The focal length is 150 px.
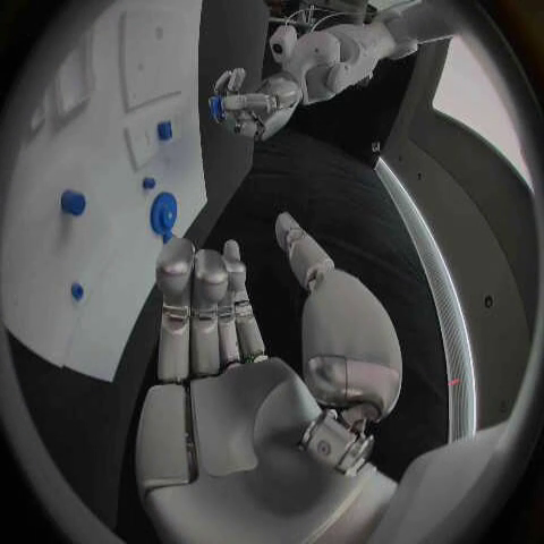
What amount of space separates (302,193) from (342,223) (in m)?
0.408

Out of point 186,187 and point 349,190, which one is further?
point 349,190

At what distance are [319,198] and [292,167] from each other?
1.591 ft

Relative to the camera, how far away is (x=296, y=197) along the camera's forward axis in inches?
47.18

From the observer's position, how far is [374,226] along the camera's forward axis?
1.244m

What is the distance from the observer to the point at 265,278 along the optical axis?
806 millimetres

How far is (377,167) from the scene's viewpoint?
2.175 meters

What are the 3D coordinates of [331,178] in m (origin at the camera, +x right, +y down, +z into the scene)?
(0.722, -0.848, 1.530)

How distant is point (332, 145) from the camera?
223.7 cm

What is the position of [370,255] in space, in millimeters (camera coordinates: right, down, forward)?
(787, -98, 1023)

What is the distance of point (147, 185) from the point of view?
0.555ft

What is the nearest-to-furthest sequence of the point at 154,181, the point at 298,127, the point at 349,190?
the point at 154,181 < the point at 349,190 < the point at 298,127

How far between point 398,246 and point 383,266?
0.472 m

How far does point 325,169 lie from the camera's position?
1623 mm

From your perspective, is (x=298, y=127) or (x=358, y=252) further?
(x=298, y=127)

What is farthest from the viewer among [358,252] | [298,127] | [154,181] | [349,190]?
[298,127]

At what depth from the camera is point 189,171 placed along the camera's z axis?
10.54 inches

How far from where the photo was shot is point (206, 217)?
0.414 metres

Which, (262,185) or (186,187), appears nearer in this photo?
(186,187)

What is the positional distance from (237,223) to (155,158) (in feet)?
2.628

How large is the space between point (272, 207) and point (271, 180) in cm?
33.2

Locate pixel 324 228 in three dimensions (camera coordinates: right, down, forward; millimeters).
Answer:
(420, -255, 1069)

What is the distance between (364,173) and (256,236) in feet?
7.071
